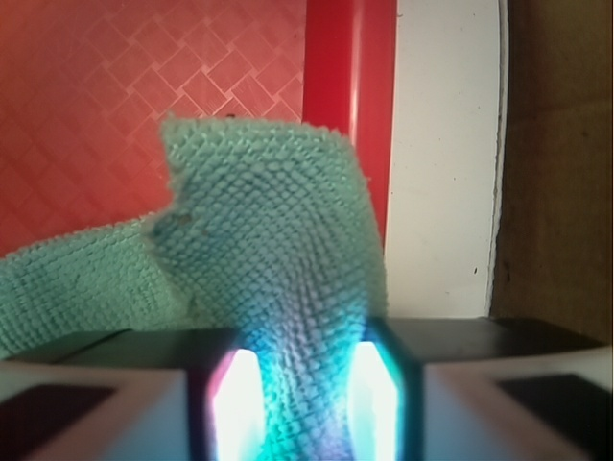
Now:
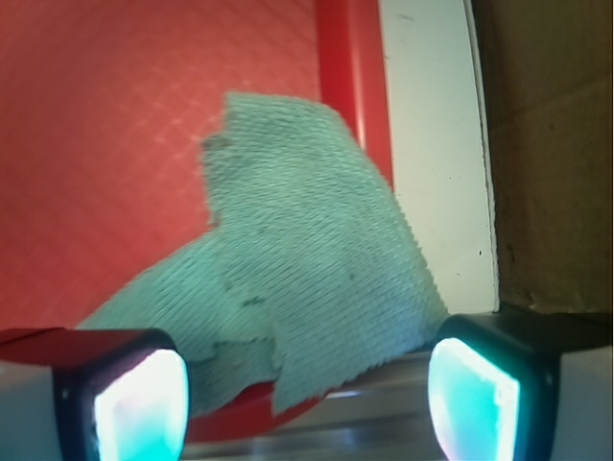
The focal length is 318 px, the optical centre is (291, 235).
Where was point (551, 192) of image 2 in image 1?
[570, 212]
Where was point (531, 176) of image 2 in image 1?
[549, 189]
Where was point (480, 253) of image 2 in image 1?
[475, 270]
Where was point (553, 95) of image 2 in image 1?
[592, 96]
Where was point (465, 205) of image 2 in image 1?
[467, 213]
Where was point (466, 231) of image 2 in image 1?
[463, 244]
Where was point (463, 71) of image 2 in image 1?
[487, 49]
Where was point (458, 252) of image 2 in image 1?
[450, 267]
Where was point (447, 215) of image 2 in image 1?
[445, 223]
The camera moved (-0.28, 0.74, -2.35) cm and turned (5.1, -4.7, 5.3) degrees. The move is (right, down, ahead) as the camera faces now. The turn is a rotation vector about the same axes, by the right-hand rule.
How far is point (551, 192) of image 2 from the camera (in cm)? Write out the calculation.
In image 1: (570, 212)
Lens distortion: too large to triangulate
Depth by eye ≈ 9.9 cm
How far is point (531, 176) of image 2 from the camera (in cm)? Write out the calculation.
In image 1: (549, 189)
Lens distortion: too large to triangulate
Depth by eye ≈ 10.5 cm
